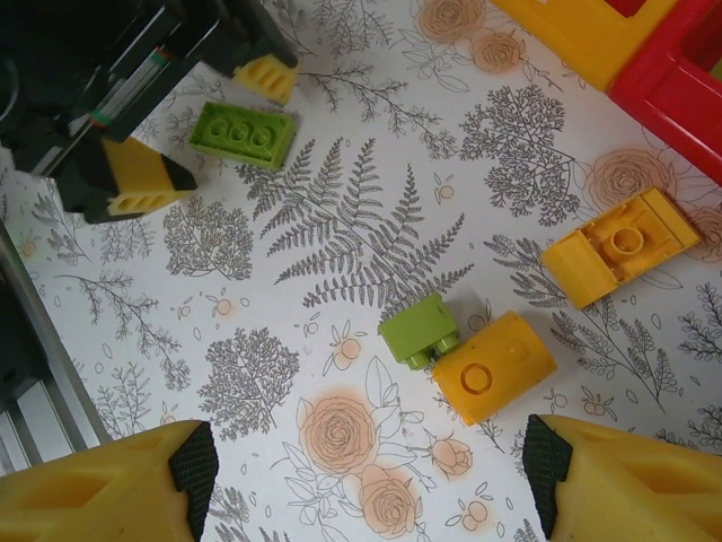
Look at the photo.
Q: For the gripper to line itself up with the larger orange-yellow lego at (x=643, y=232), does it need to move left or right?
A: right
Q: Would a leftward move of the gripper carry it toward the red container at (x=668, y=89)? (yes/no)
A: No
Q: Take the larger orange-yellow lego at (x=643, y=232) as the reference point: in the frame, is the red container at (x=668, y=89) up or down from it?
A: up
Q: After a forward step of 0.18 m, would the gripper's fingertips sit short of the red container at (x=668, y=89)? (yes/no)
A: No
